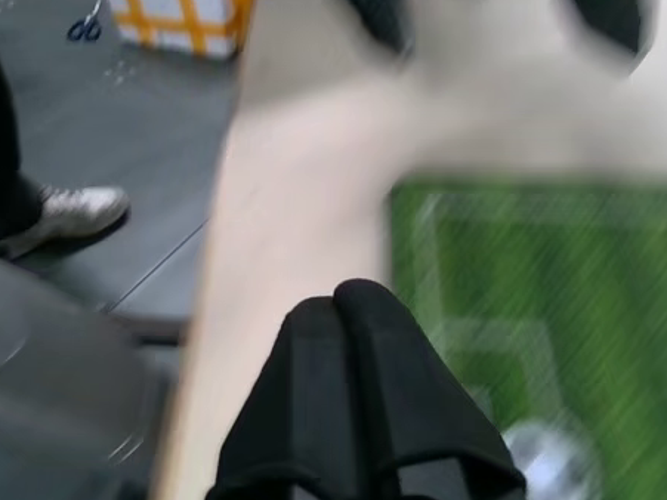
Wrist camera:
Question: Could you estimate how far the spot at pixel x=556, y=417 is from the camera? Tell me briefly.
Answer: 16.9 centimetres.

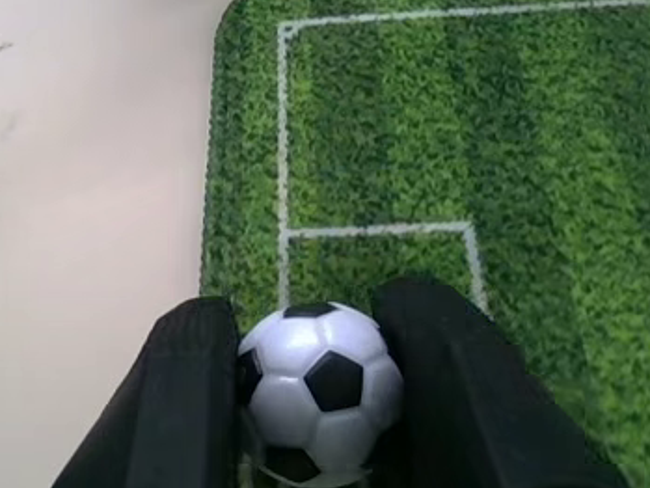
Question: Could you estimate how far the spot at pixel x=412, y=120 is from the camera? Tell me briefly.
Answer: 11.9 centimetres.

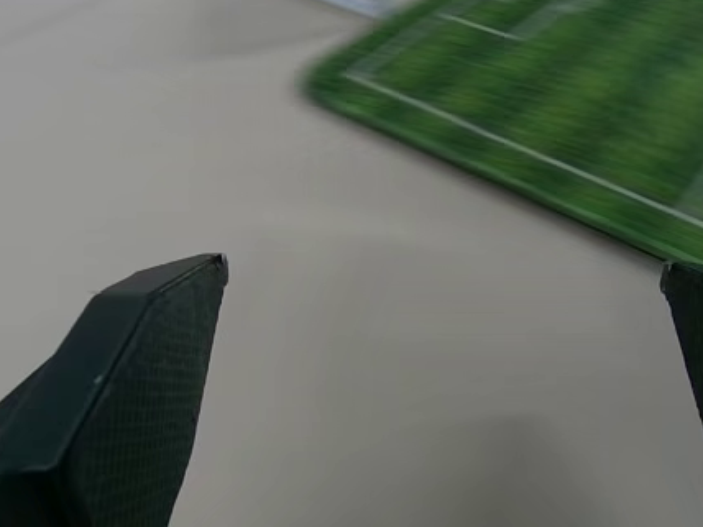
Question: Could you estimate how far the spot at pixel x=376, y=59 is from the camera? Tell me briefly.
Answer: 21.2 centimetres.

